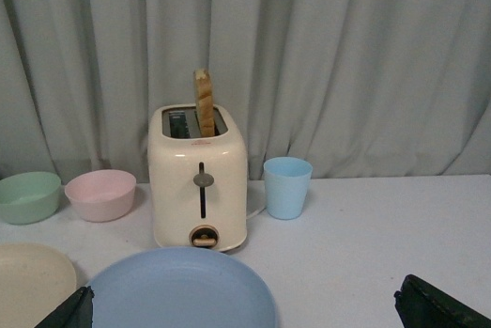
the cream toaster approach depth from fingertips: 13.0 inches
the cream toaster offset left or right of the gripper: left 0.5 inches
